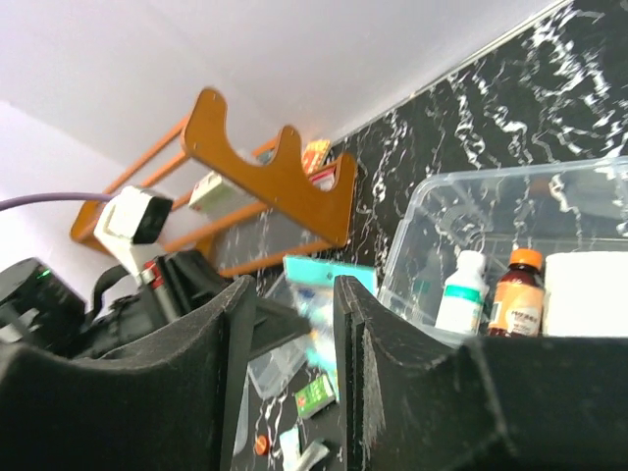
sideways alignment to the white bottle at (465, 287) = 6.8in to the right
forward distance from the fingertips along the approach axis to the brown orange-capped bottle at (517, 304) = 3.9in
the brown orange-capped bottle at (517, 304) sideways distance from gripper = 8.0in to the right
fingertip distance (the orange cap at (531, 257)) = 12.9in
